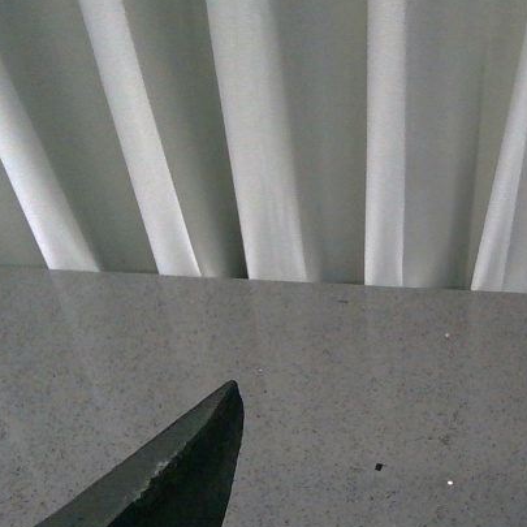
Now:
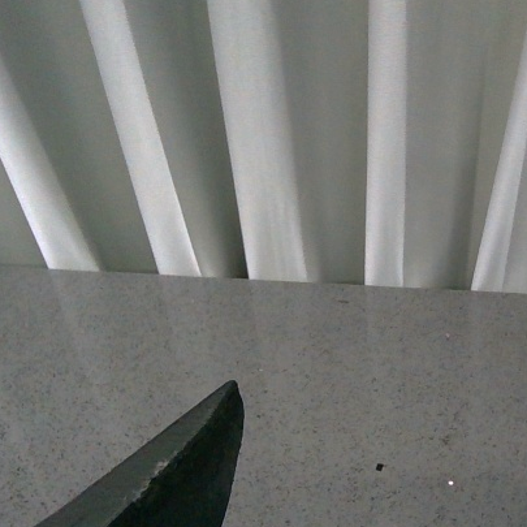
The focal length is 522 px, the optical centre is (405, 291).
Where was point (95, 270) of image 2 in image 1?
[95, 270]
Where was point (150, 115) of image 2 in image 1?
[149, 115]
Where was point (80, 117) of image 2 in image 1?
[79, 118]
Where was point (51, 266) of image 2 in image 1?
[51, 266]
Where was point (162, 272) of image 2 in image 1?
[161, 272]
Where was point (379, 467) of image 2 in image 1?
[378, 467]
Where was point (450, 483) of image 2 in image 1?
[450, 483]
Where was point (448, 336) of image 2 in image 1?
[447, 336]
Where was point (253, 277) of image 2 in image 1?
[252, 277]
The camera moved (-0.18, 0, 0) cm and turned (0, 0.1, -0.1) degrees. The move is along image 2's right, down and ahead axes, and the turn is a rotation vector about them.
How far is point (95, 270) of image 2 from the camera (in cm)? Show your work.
In image 1: (95, 270)
Lens distortion: small
Corrected for the turn = (95, 270) rotated by (0, -0.1, 0.1) degrees = (94, 269)
Shift in x = 94 - 95 = -1 px, too small to triangulate
Depth ≈ 68.1 cm
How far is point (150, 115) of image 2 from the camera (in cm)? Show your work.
In image 1: (149, 115)
Lens distortion: small
Corrected for the turn = (149, 115) rotated by (0, -0.1, 0.1) degrees = (148, 114)
Shift in x = 148 - 150 = -2 px, too small to triangulate
Depth ≈ 53.5 cm
